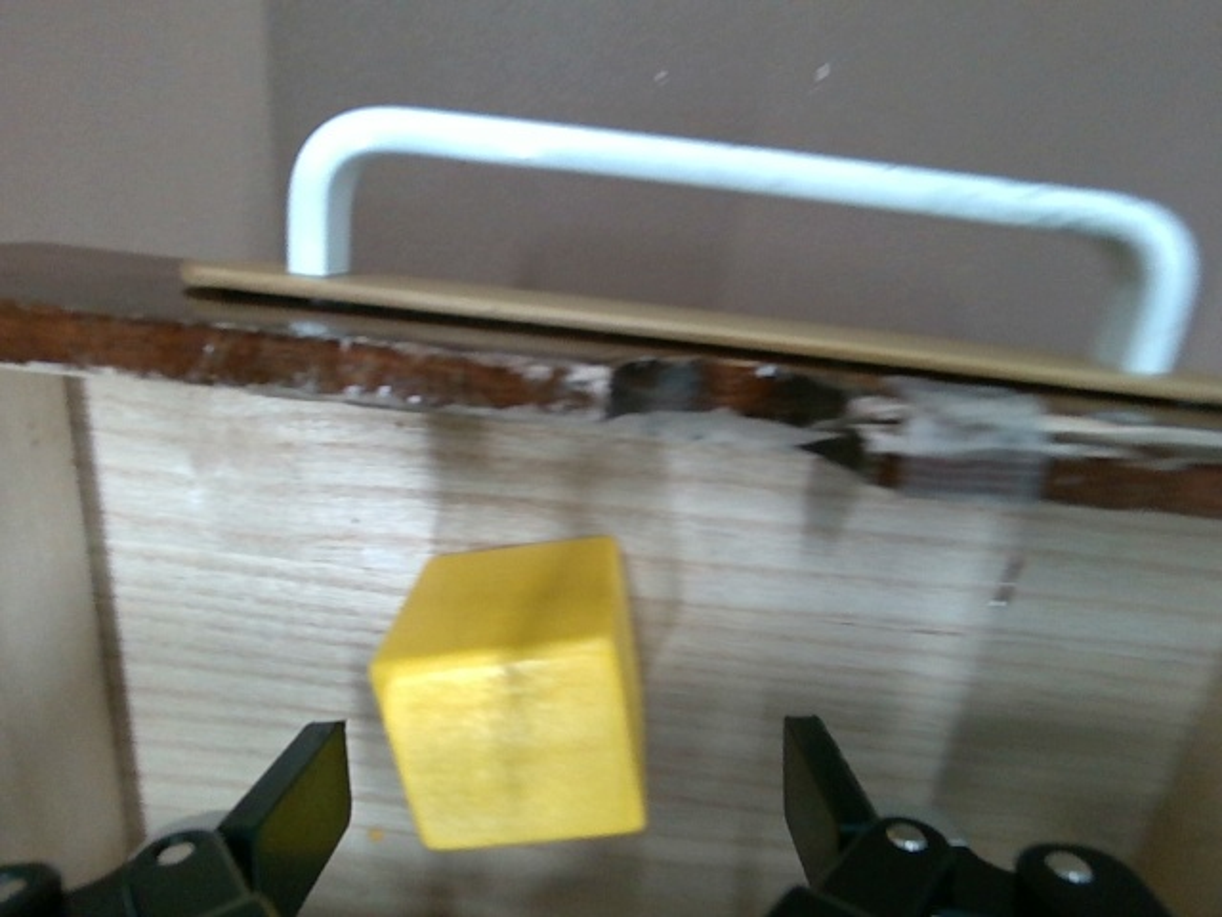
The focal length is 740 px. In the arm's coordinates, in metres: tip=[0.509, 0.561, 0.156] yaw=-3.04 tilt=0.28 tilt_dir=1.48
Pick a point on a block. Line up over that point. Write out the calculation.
Block: at (512, 694)
Spot straight below the gripper: (567, 730)
Offset right in the image ≈ -0.009 m
Offset up in the image ≈ 0.021 m
Image right, in the arm's axes = (cos(yaw), sin(yaw)) = (cos(-3.04), sin(-3.04)) = (-0.995, -0.101)
Image up, in the arm's axes = (-sin(yaw), cos(yaw)) = (0.101, -0.995)
Move = offset right × image right + offset up × image up = -0.009 × (-0.995, -0.101) + 0.021 × (0.101, -0.995) = (0.011, -0.020) m
New position = tip + move = (0.509, 0.561) + (0.011, -0.020) = (0.520, 0.541) m
Distance to move = √(0.011² + (-0.020)²) = 0.023 m
Lined up before the move (within 0.02 m)? 0.023 ≥ 0.02, so no
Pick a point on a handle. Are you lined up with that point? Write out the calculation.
Handle: at (743, 172)
Spot straight below the gripper: (567, 730)
Offset right in the image ≈ 0.033 m
Offset up in the image ≈ 0.115 m
Image right, in the arm's axes = (cos(yaw), sin(yaw)) = (cos(-3.04), sin(-3.04)) = (-0.995, -0.101)
Image up, in the arm's axes = (-sin(yaw), cos(yaw)) = (0.101, -0.995)
Move = offset right × image right + offset up × image up = 0.033 × (-0.995, -0.101) + 0.115 × (0.101, -0.995) = (-0.021, -0.118) m
New position = tip + move = (0.509, 0.561) + (-0.021, -0.118) = (0.488, 0.443) m
Distance to move = √((-0.021)² + (-0.118)²) = 0.120 m
Lined up (within 0.02 m)? 0.120 ≥ 0.02, so no
